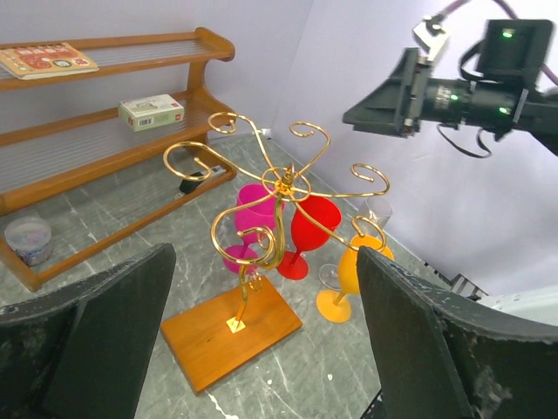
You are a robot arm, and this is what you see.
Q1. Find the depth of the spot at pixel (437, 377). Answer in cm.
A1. 8.2 cm

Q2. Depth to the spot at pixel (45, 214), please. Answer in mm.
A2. 631 mm

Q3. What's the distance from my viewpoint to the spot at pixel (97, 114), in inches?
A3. 24.9 in

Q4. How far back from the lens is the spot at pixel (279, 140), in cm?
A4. 112.7 cm

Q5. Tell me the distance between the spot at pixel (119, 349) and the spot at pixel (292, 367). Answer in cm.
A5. 50.8 cm

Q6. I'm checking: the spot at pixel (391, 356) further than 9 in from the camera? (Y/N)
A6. N

